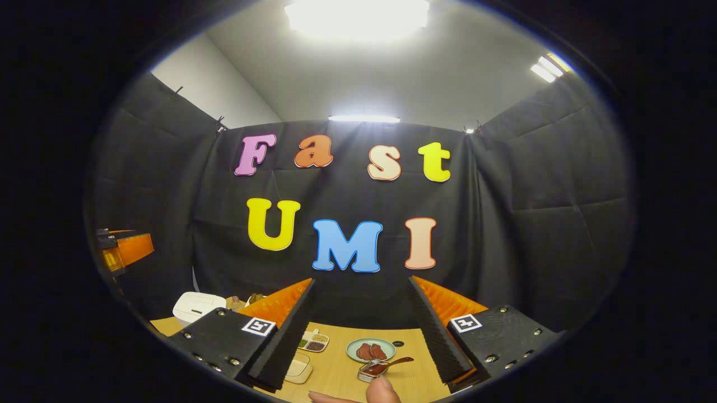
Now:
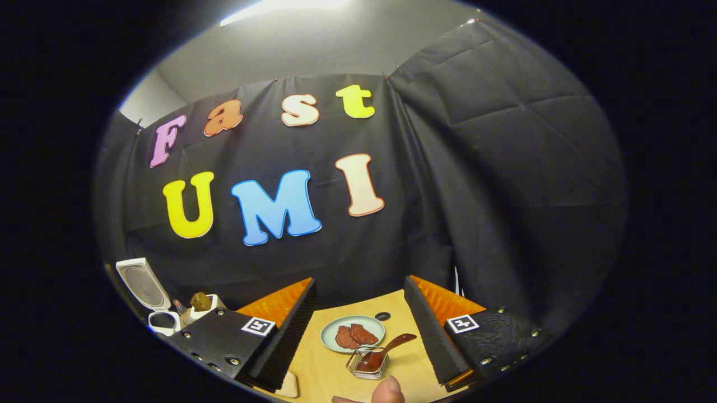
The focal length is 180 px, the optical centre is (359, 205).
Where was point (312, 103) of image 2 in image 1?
[396, 157]
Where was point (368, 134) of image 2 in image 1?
[440, 198]
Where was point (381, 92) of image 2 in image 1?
[459, 152]
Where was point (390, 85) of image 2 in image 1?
[468, 146]
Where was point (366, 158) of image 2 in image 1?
[432, 222]
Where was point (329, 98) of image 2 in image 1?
[411, 154]
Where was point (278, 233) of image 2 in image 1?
[343, 266]
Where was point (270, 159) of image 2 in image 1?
[352, 205]
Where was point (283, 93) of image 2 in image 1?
[371, 139]
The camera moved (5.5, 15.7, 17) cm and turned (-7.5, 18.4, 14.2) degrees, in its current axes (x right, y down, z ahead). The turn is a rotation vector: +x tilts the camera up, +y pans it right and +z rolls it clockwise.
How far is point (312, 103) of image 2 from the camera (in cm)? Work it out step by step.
In image 1: (396, 157)
Lens distortion: too large to triangulate
Depth by eye ≈ 77.8 cm
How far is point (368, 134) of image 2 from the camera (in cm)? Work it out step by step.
In image 1: (440, 198)
Lens distortion: too large to triangulate
Depth by eye ≈ 83.9 cm
